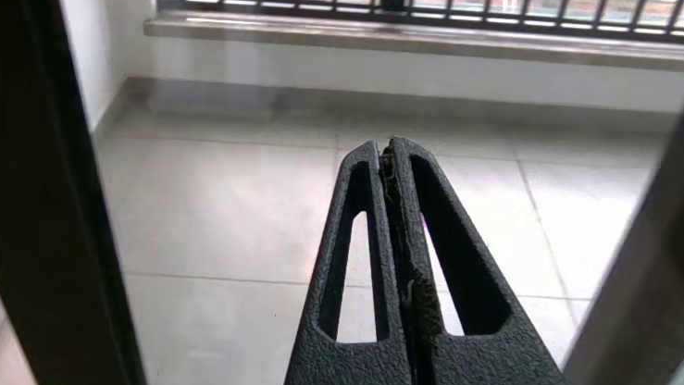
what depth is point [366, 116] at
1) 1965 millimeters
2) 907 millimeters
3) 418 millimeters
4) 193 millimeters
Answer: 1
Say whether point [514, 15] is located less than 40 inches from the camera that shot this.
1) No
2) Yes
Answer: 1
